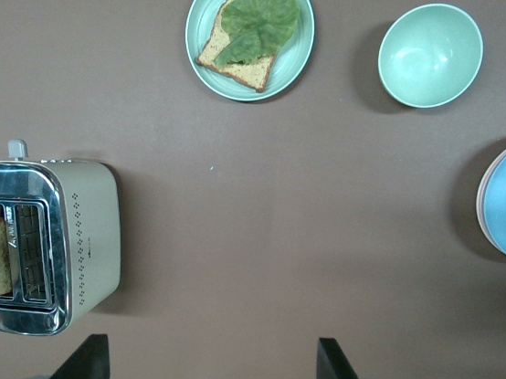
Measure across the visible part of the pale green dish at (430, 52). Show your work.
Physical size: about 13.3 cm
Opposite edges: (379, 55), (481, 55)
Apparent size = 481 - 379 = 102 px
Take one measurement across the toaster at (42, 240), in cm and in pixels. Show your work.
Physical size: about 24.5 cm
Opposite edges: (38, 161), (47, 334)
Apparent size = sqrt((47 - 38)^2 + (334 - 161)^2) = 173 px
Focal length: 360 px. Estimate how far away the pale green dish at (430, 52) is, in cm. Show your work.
Distance = focal length * physical size / apparent size = 360 * 13.3 / 102 = 46.9 cm
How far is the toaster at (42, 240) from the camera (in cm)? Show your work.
Distance = focal length * physical size / apparent size = 360 * 24.5 / 173 = 51.0 cm
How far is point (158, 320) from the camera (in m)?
0.670
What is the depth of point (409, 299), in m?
0.597
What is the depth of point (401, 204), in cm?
57.1
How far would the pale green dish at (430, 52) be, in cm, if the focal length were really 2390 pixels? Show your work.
Distance = focal length * physical size / apparent size = 2390 * 13.3 / 102 = 311.6 cm
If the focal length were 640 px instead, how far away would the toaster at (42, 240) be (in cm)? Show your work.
Distance = focal length * physical size / apparent size = 640 * 24.5 / 173 = 90.6 cm
